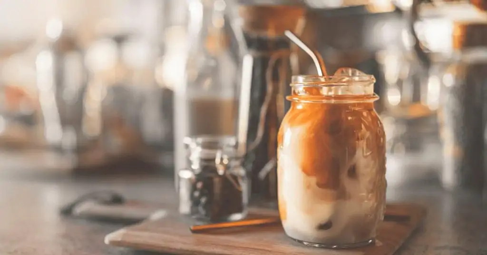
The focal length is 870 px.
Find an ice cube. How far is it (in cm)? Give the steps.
Pixel: (348, 79)
Opposite edges: (333, 74), (364, 88)
Size in pixels = sqrt((364 - 333)**2 + (88 - 74)**2) = 34 px
Physical size ~ 2.6 cm
Depth = focal length * physical size / size in pixels = 870 * 2.6 / 34 = 66.5 cm
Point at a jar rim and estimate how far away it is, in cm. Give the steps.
Pixel: (331, 80)
Opposite edges: (291, 81), (374, 80)
Size in pixels = sqrt((374 - 291)**2 + (81 - 80)**2) = 83 px
Physical size ~ 6.5 cm
Depth = focal length * physical size / size in pixels = 870 * 6.5 / 83 = 68.1 cm
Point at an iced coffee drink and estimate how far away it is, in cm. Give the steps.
Pixel: (331, 161)
Opposite edges: (330, 247), (337, 71)
Size in pixels = sqrt((337 - 330)**2 + (247 - 71)**2) = 176 px
Physical size ~ 13.4 cm
Depth = focal length * physical size / size in pixels = 870 * 13.4 / 176 = 66.2 cm
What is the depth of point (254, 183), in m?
0.841
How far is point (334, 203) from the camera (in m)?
0.656
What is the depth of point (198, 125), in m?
1.002
